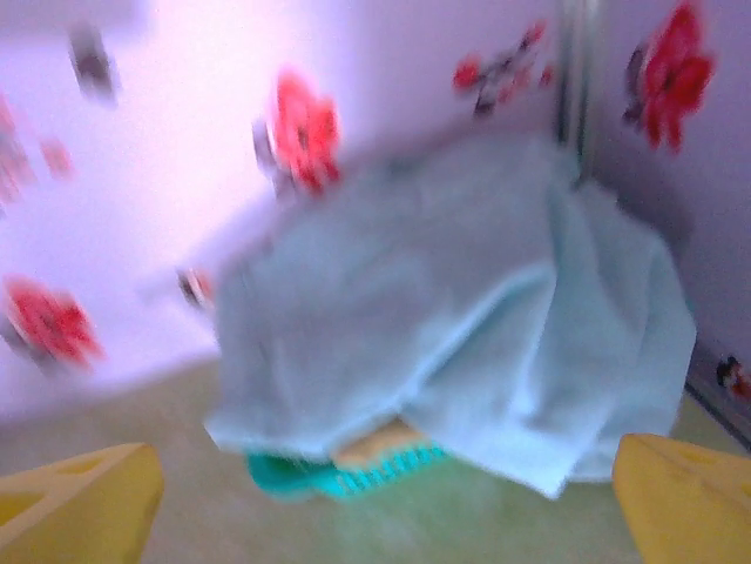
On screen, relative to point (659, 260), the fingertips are lower.
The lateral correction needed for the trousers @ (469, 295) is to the right.
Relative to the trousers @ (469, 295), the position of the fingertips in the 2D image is lower.
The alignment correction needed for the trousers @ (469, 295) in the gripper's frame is 5.6 cm right and 5.8 cm down.
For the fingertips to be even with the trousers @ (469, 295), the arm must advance 19.2 cm.
